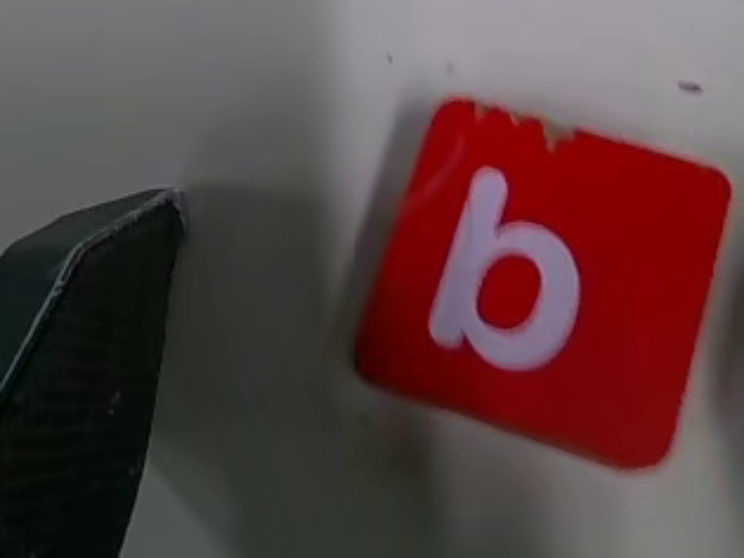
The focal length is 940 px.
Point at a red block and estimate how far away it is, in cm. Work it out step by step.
Pixel: (534, 306)
Edge pixels: (392, 232), (697, 327)
Size in the image = sqrt((697 - 392)^2 + (327 - 232)^2) = 319 px
Actual size ≈ 3.1 cm
Depth = focal length * actual size / size in the image = 940 * 3.1 / 319 = 9.1 cm
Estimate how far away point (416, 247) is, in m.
0.093
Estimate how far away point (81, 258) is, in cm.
7.6
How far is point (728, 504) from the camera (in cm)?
9.4
